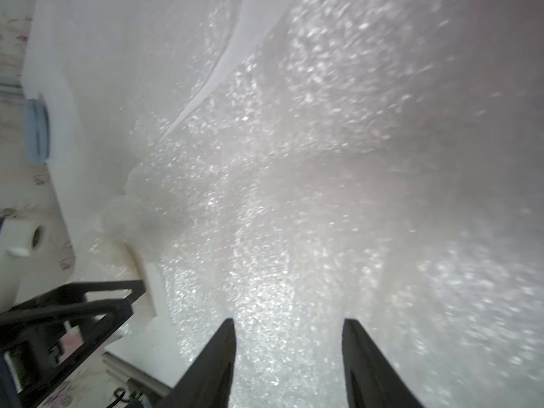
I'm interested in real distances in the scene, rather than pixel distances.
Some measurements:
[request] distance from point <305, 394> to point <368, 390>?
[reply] About 178 millimetres
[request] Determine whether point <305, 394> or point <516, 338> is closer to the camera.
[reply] Point <516, 338>
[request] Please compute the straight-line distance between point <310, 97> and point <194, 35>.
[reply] About 132 millimetres
